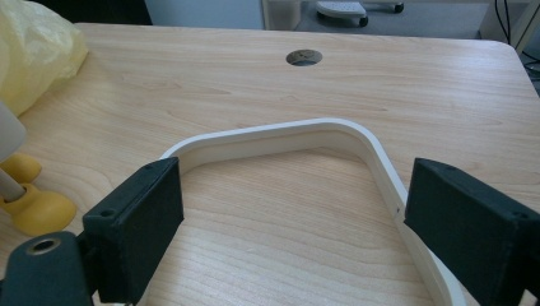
- Which has more distance from the camera: the spot at (x=497, y=83) or the spot at (x=492, y=214)?
(a) the spot at (x=497, y=83)
(b) the spot at (x=492, y=214)
- a
- how far is it the spot at (x=55, y=54) to the spot at (x=334, y=219)
(a) 41 cm
(b) 19 cm
- a
- what is distance of the spot at (x=489, y=147) to the camera
(a) 100 cm
(b) 38 cm
(c) 23 cm
(d) 61 cm
- c
- When you look at this picture and think about how far things are from the camera, which would you say is nearer, the spot at (x=55, y=54) or the spot at (x=376, y=179)?
(a) the spot at (x=376, y=179)
(b) the spot at (x=55, y=54)
- a
- closest to cam between the spot at (x=459, y=177) and the spot at (x=334, y=219)?
(a) the spot at (x=334, y=219)
(b) the spot at (x=459, y=177)
- b
- Please determine how far apart the spot at (x=376, y=179) and the spot at (x=497, y=83) are.
(a) 20 cm
(b) 12 cm
(c) 7 cm
- a
- Calculate the distance from the spot at (x=459, y=177) to the spot at (x=489, y=147).
(a) 20 cm
(b) 44 cm
(c) 9 cm
- a
